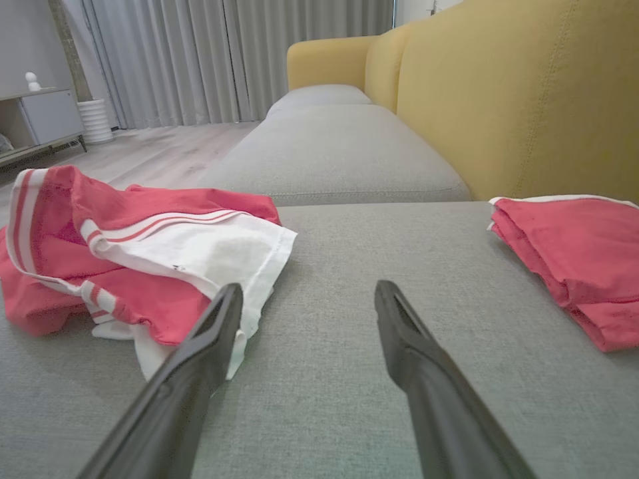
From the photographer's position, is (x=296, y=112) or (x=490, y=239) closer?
(x=490, y=239)

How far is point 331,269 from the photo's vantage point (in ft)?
0.940

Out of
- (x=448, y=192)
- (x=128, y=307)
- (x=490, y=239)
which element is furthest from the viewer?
(x=448, y=192)

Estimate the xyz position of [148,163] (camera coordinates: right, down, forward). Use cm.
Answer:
(-114.7, -50.7, 218.9)

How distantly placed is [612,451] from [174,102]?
4.017m

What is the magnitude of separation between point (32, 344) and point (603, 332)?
38.2 centimetres

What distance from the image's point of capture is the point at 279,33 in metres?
3.214

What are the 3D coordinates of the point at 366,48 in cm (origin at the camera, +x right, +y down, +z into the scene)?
(33.4, -136.7, 247.2)

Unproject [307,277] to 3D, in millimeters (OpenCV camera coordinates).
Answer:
(-10, 32, 274)

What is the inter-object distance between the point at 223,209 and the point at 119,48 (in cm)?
397.5

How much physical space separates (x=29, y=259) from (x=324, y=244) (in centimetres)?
23.5

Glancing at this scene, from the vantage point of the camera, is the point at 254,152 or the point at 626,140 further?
the point at 254,152

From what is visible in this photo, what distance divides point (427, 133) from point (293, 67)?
202.0 cm

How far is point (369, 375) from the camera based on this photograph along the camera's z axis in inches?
7.53

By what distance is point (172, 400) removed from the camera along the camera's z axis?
63 mm

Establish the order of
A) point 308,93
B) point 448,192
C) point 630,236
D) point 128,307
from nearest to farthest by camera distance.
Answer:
point 128,307, point 630,236, point 448,192, point 308,93

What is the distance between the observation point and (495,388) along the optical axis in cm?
18.4

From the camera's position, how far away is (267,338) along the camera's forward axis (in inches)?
8.50

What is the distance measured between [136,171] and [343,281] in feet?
7.178

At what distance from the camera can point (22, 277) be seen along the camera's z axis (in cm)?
21.1

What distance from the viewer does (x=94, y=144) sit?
2905 mm

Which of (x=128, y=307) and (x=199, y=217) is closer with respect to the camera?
(x=128, y=307)

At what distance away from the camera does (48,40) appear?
2680 millimetres
